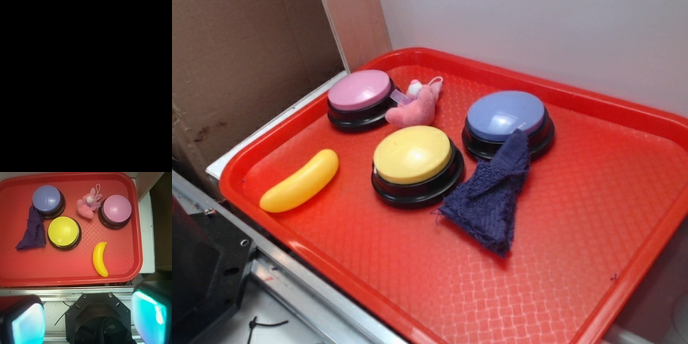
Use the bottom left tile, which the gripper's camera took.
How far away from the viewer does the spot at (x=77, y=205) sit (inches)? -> 11.2 in, roughly.
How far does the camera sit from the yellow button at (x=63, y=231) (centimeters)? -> 27.8 cm or so.
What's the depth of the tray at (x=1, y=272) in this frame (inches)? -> Maybe 12.0 in.
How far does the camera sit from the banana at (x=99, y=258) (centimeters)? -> It's 28.7 cm away.
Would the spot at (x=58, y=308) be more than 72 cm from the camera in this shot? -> no
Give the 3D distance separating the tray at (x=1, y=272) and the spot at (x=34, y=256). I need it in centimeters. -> About 9.8 cm apart.
